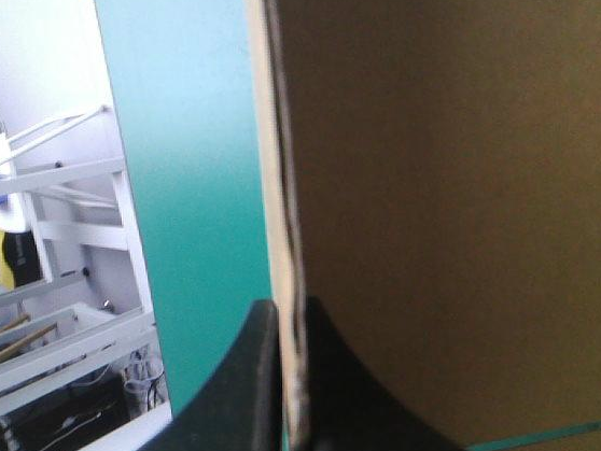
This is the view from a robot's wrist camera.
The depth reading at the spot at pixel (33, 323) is 2.75 metres.
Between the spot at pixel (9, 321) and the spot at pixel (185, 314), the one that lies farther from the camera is the spot at pixel (9, 321).
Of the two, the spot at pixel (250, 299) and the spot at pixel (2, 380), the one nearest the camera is the spot at pixel (250, 299).
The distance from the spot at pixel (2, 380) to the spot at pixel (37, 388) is 0.16 metres.
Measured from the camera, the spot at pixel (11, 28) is 2.45 metres away.
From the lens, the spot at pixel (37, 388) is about 1.73 metres away.
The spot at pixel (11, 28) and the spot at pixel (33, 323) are 1.47 metres apart.
